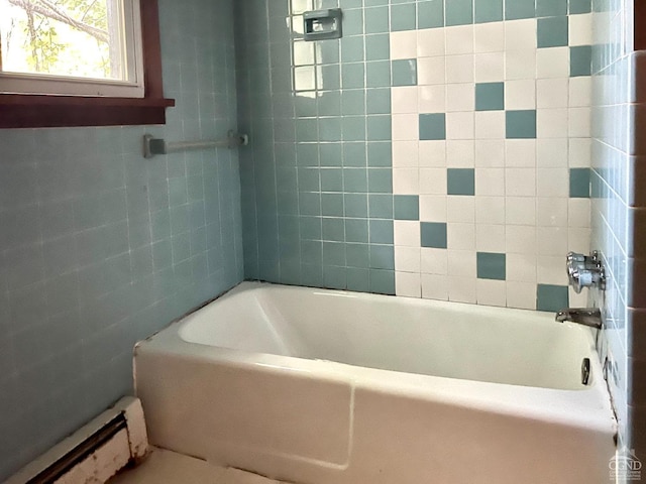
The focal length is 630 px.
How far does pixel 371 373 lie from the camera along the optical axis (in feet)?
5.67

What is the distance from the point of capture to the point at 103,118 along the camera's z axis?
185cm

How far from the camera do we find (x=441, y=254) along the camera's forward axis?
7.59 ft

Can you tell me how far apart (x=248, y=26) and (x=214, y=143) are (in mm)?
519

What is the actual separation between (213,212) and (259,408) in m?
0.90

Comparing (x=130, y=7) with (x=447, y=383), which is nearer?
(x=447, y=383)

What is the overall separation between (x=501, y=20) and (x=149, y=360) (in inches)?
63.2

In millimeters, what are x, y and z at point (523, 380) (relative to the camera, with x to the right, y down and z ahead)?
(680, 471, 2135)

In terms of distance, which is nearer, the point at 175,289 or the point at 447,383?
the point at 447,383

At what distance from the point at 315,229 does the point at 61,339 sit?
3.57 feet

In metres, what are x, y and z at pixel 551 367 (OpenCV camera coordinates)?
(0.76, 0.42, 2.08)

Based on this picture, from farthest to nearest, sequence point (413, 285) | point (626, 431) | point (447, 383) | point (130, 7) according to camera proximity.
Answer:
point (413, 285) > point (130, 7) > point (447, 383) > point (626, 431)

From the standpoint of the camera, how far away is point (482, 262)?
7.40ft

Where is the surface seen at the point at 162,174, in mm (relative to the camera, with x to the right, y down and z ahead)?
(-551, -230, 2152)

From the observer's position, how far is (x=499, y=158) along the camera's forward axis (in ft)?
7.14

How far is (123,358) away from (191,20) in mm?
1214

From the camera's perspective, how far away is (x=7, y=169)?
1.55 m

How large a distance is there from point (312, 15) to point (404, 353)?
1306 mm

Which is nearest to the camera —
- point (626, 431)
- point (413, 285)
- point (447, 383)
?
point (626, 431)

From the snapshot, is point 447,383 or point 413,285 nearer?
point 447,383

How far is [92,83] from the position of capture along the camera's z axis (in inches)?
73.3

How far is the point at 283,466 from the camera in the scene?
1840 millimetres

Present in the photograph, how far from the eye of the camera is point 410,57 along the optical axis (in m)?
2.24
